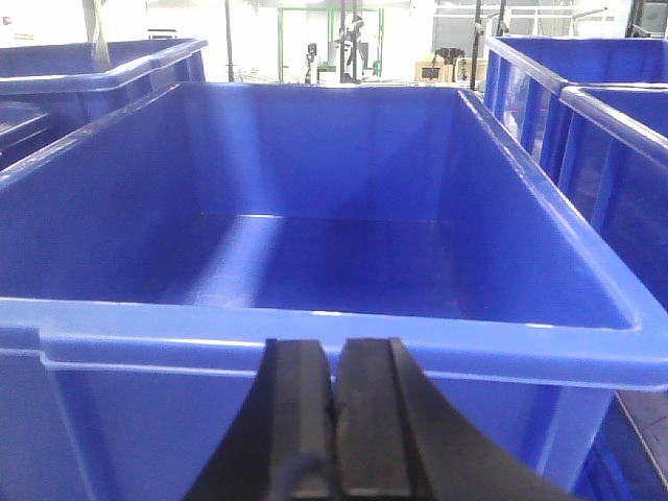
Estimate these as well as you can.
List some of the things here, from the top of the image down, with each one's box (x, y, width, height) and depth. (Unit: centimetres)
blue plastic bin: [484, 38, 184, 142], 72.5 cm
blue plastic bin: [0, 39, 207, 97], 49.6 cm
blue plastic bin: [0, 84, 668, 417], 51.7 cm
blue plastic bin: [558, 87, 110, 222], 45.0 cm
blue plastic bin: [0, 101, 55, 69], 45.1 cm

